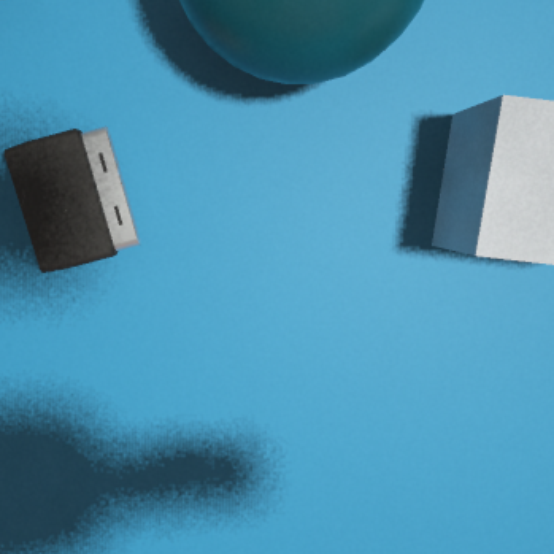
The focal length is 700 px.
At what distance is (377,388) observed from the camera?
0.199 m

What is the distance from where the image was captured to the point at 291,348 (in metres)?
0.197

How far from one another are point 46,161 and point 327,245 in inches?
3.03

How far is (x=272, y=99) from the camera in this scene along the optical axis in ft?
0.620

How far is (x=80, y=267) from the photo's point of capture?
190 millimetres

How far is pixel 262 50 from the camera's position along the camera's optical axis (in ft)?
0.481

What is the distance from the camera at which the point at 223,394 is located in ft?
0.645

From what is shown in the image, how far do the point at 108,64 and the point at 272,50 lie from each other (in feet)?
0.193

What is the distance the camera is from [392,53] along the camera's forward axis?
190 mm

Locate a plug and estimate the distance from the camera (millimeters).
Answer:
[72, 197], 178 millimeters

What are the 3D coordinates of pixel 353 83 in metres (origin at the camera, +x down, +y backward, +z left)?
(-0.051, -0.190, -0.020)

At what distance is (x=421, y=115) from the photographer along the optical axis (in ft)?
0.629

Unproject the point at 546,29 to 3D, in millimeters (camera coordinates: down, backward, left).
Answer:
(-64, -192, -70)

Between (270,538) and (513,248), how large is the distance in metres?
0.108

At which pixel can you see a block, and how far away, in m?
(545,181), 0.160 m
